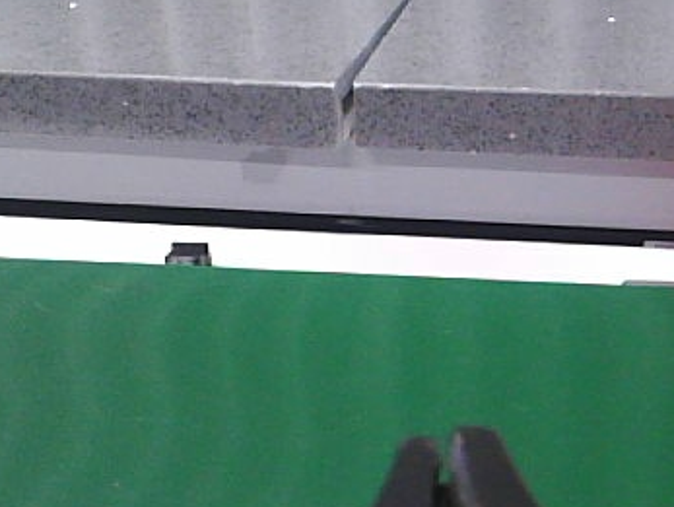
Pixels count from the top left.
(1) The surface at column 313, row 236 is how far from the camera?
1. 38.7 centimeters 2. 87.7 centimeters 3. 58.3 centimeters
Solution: 3.
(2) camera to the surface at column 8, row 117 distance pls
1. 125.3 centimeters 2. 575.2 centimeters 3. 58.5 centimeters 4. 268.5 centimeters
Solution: 3.
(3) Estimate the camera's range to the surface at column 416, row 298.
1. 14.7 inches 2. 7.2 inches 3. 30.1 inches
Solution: 1.
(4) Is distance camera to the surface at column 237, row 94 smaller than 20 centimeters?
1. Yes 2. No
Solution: 2.
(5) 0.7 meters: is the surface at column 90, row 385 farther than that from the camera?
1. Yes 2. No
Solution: 2.
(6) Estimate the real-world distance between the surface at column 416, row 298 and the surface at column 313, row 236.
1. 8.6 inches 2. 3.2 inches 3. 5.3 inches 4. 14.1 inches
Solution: 1.
